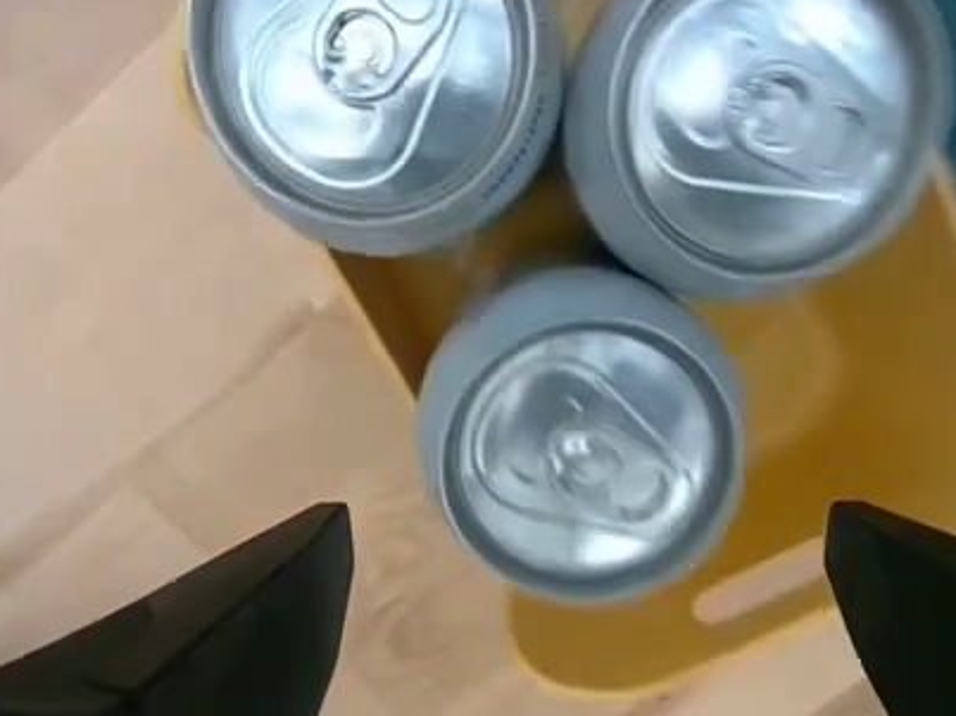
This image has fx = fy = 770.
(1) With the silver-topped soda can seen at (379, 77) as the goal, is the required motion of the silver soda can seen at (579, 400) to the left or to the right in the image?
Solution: left
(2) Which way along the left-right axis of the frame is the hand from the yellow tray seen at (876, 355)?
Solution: left
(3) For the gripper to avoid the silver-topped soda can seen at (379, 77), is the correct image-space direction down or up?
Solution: down
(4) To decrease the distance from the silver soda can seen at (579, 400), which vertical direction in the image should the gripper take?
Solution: up
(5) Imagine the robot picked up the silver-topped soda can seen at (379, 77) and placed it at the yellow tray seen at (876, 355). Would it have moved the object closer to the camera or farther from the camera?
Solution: farther
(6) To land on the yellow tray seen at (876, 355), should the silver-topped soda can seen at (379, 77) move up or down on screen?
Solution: down
